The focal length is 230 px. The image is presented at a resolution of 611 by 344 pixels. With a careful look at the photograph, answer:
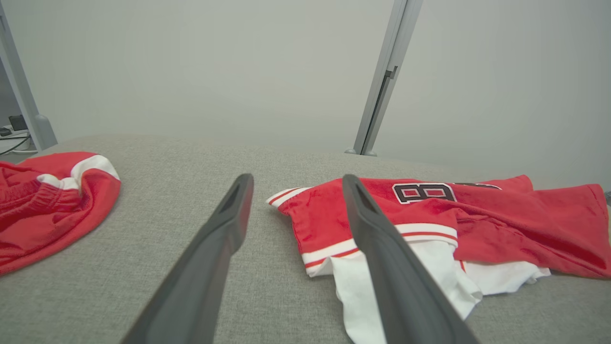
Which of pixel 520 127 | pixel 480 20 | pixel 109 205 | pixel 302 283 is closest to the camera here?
pixel 302 283

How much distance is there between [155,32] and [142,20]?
0.123ft

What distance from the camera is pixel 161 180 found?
0.29m

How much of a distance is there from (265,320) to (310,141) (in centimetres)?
60.3

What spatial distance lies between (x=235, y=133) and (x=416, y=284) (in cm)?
71.8

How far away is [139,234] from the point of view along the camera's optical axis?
0.716 feet

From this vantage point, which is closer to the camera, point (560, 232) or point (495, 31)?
point (560, 232)

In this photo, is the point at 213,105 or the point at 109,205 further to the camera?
the point at 213,105

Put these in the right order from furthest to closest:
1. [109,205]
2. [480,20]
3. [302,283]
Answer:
[480,20], [109,205], [302,283]

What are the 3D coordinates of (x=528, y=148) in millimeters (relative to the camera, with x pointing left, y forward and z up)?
(-756, 758, 59)

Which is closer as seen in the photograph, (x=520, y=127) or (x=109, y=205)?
(x=109, y=205)

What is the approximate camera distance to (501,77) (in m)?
0.64

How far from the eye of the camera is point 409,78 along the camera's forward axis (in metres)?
0.65

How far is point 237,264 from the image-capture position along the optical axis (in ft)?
0.68

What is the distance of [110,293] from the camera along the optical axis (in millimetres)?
171

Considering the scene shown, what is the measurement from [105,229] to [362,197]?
254 mm

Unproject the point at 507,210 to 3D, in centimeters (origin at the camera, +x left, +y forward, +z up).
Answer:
(-23.1, 25.7, -5.1)

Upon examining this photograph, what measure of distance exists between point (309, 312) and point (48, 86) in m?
0.94

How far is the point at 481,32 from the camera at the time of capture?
58.6cm

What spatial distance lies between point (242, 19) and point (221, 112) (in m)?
0.25

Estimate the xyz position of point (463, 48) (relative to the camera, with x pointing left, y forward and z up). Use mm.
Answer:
(-426, 607, 314)

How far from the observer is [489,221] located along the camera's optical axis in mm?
248

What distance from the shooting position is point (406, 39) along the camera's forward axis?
59.9 centimetres
